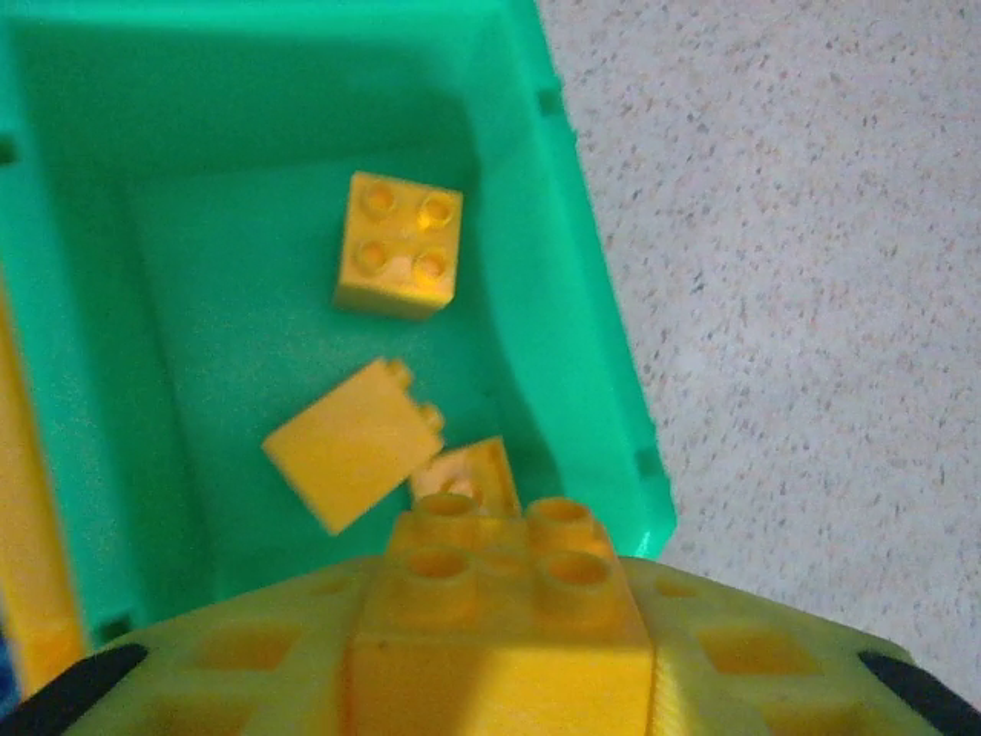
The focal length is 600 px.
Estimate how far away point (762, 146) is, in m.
0.262
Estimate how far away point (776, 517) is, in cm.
24.5
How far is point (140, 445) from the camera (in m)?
0.128
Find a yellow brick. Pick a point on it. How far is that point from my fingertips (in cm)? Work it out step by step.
Where the fingertips would meet: at (498, 586), depth ≈ 9.3 cm
Yellow brick: at (400, 249), depth ≈ 16.5 cm
Forward = object depth − fingertip depth = 16.5 − 9.3 = 7.2 cm
Right of the fingertips ≈ -2.6 cm
Down from the fingertips ≈ -6.7 cm
Straight-line distance = √(forward² + right² + down²) = √(7.2² + (-2.6)² + (-6.7)²) = 10.2 cm
